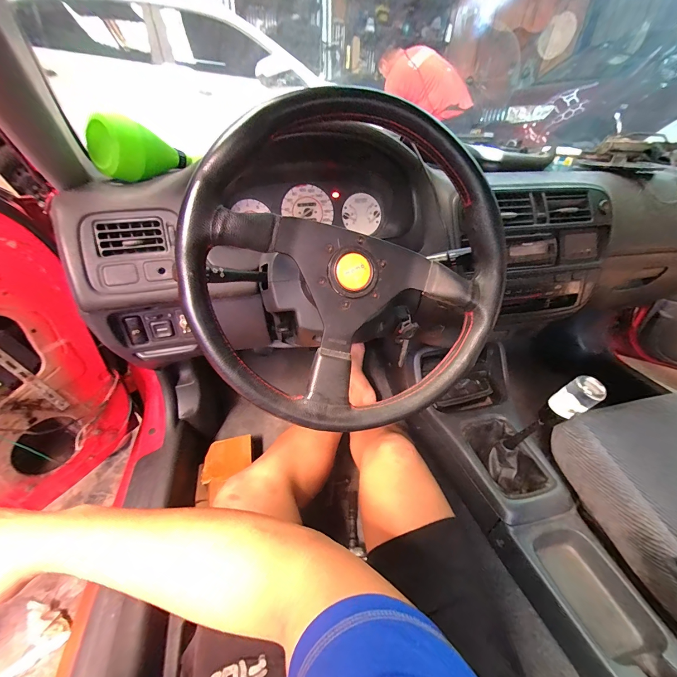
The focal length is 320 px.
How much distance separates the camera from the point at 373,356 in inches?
39.97

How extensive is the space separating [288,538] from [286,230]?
0.930 ft

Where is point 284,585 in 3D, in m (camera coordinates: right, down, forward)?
(-0.042, 0.193, 0.249)

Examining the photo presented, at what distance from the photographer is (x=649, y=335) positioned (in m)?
1.032

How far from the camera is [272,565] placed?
10.21 inches

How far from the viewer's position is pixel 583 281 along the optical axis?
1.854ft

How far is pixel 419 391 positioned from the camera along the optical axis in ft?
1.153

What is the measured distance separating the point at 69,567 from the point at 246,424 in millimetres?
659

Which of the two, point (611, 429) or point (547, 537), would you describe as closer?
point (547, 537)

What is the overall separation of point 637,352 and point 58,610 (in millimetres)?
1752

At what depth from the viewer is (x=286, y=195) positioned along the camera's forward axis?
0.577m

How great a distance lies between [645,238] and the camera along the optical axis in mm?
633

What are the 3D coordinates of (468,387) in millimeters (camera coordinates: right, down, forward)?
(308, 117, 755)

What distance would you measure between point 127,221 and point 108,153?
0.322 ft

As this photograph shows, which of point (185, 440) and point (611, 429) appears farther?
point (185, 440)

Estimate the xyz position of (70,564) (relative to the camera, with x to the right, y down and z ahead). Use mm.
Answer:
(-233, 196, 276)

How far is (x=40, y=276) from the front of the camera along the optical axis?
558 millimetres

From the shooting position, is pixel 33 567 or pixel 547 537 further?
pixel 547 537

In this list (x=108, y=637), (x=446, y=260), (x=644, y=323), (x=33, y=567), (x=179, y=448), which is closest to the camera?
(x=33, y=567)

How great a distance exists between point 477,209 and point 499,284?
0.276 feet

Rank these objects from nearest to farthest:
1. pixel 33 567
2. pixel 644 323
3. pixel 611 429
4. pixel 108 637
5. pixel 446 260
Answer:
1. pixel 33 567
2. pixel 446 260
3. pixel 108 637
4. pixel 611 429
5. pixel 644 323

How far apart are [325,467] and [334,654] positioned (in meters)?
0.452

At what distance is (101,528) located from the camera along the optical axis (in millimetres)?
288
